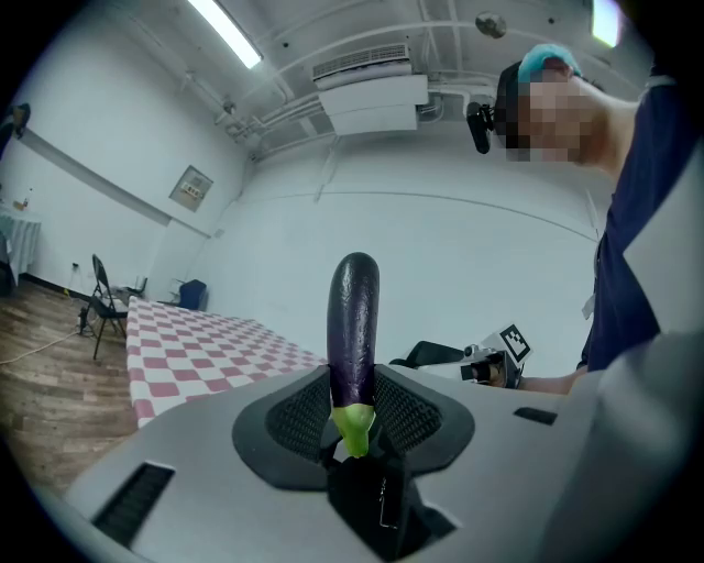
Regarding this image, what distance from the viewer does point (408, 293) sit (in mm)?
995

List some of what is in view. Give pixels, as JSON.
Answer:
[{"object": "eggplant", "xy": [354, 320]}]

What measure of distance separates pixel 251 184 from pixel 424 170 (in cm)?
257.2

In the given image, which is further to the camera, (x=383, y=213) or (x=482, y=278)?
(x=383, y=213)

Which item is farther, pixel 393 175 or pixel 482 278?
pixel 393 175

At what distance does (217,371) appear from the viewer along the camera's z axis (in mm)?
461

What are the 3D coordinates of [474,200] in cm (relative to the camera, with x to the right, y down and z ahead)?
(90.0, -59.7, 97.9)

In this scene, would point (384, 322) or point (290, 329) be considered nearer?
point (384, 322)

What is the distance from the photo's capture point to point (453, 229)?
0.991 metres

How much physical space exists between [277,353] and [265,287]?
2.524 feet

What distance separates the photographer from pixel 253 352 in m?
0.757

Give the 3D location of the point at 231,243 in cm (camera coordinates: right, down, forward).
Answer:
(-160.6, -51.7, 191.1)

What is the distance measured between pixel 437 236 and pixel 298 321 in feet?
3.842

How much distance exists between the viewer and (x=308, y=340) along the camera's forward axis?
1151 millimetres

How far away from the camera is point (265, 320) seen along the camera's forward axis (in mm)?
1344

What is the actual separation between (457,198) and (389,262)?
72.0 cm

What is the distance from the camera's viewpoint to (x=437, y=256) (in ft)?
3.243

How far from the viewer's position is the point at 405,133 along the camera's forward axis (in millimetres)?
1402
